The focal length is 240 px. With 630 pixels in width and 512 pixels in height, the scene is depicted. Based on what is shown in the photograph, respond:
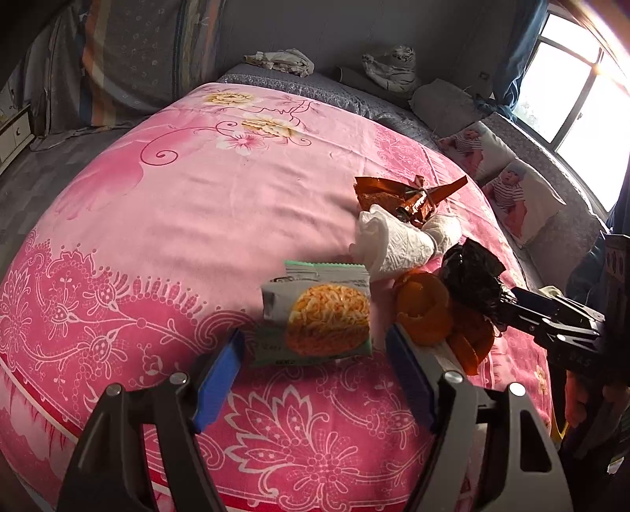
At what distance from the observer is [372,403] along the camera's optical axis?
0.140 metres

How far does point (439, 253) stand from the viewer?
0.218 metres

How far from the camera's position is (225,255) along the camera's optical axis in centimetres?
17.1

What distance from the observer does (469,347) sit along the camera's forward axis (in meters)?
0.159

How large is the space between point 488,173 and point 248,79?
1381 mm

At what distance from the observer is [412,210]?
0.230m

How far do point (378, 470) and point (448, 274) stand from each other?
153mm

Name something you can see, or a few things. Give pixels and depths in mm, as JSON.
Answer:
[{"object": "tiger plush", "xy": [394, 67], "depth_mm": 1453}, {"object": "pink floral bedspread", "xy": [189, 205], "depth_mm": 188}, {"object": "green-and-white noodle snack packet", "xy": [319, 315], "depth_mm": 111}]

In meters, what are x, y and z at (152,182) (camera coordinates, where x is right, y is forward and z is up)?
(-0.161, 0.189, 0.084)

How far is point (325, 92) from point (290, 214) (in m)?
1.286

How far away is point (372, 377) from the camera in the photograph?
0.152 meters

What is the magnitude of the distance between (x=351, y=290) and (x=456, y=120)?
1.900 meters

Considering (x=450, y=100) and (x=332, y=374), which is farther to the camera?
(x=450, y=100)

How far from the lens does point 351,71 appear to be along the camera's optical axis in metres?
1.490

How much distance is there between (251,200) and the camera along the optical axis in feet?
0.705

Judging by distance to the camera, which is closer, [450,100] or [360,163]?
[360,163]

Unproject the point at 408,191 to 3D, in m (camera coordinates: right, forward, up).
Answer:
(0.110, 0.259, 0.090)

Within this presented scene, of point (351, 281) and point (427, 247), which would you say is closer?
point (351, 281)
